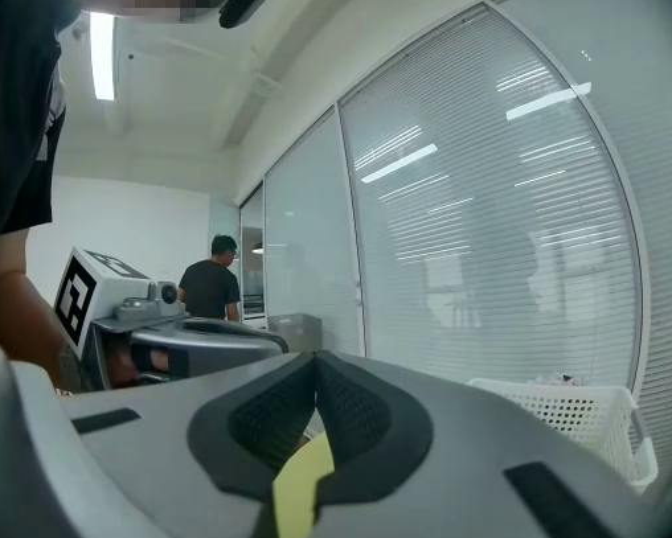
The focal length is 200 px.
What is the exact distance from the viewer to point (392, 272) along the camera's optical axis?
0.898 meters

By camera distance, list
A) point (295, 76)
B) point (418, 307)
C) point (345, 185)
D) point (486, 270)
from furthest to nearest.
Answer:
point (295, 76), point (345, 185), point (418, 307), point (486, 270)

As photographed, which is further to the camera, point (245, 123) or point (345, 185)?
point (245, 123)

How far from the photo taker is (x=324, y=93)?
1187 mm

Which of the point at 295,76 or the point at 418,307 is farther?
the point at 295,76

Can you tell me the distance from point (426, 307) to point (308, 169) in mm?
1167

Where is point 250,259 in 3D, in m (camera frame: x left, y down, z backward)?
(0.948, -0.095, -2.100)

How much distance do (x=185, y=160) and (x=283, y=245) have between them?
2.180 meters

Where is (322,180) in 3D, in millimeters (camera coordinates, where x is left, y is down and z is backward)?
(84, -577, -1223)

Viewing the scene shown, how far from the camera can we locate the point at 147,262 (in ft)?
5.773

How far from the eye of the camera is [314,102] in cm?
127.3

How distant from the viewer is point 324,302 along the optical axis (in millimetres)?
1196

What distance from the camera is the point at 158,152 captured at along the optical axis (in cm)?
182.9

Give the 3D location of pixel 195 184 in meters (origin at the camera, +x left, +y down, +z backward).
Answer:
(1.902, -1.133, -2.178)

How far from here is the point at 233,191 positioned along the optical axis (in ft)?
8.294

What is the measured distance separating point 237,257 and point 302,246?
1527 millimetres

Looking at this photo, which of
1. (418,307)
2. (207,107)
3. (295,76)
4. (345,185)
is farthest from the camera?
(207,107)

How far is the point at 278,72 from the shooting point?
159.1 cm

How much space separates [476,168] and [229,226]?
2708mm

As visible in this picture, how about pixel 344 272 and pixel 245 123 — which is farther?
pixel 245 123

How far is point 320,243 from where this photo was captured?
1.225 metres

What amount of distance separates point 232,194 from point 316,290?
2200mm

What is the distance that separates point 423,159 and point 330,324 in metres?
0.984
